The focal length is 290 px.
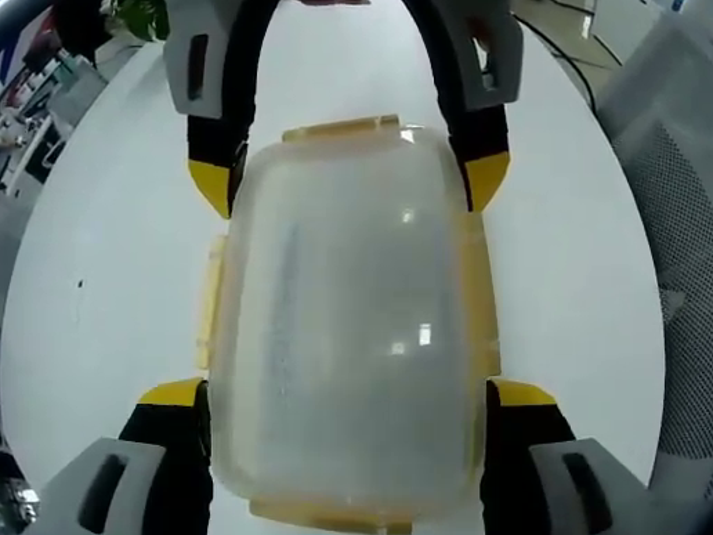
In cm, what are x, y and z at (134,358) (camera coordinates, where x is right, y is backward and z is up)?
(-20.4, -20.5, -8.8)

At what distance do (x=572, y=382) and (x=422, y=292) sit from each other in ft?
0.387

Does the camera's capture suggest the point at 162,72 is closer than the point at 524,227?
No

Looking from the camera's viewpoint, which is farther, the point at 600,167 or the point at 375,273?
the point at 600,167

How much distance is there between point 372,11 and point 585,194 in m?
0.409

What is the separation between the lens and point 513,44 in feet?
0.198

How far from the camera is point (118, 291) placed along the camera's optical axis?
237 mm

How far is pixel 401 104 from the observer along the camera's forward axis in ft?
0.765

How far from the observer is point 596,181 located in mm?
168

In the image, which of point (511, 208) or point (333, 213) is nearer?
point (333, 213)

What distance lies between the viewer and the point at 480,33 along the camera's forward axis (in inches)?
2.38

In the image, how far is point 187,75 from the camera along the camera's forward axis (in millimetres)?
73

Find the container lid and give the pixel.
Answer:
(347, 326)

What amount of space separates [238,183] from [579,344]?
213mm

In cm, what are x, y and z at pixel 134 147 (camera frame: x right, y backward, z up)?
(-35.5, -33.7, 18.2)

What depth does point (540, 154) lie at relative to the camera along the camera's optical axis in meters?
0.187

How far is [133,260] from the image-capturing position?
24.5 centimetres

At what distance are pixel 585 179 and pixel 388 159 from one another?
164 mm
